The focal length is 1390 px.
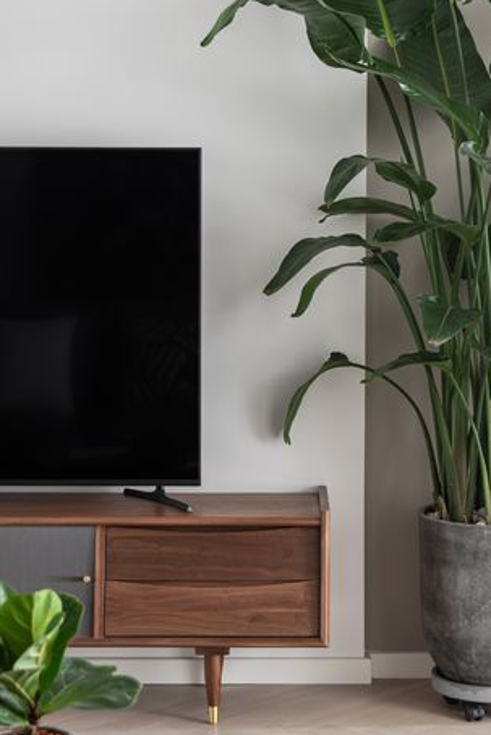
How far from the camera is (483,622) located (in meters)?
3.42

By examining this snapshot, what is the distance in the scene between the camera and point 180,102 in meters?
3.71

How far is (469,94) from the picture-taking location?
3.44 meters

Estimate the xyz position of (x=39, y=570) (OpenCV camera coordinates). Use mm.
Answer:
(-505, 499, 3455)

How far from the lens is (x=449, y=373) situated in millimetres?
3421

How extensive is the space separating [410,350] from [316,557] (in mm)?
690

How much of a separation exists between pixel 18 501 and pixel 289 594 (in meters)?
0.77

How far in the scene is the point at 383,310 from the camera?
3.80 metres

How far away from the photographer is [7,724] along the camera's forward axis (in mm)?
1865

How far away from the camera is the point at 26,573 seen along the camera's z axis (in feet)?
11.3

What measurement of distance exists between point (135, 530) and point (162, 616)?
0.22 metres

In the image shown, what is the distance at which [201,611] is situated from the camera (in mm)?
3446

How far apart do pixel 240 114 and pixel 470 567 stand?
4.38 feet

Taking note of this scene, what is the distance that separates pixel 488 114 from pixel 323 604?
1.29m

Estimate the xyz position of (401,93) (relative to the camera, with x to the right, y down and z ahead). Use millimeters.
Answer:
(423, -748, 3748)

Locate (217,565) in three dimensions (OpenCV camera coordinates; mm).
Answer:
(-67, 488, 3444)

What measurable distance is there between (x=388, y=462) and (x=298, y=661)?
593 mm

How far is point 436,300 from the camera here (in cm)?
321
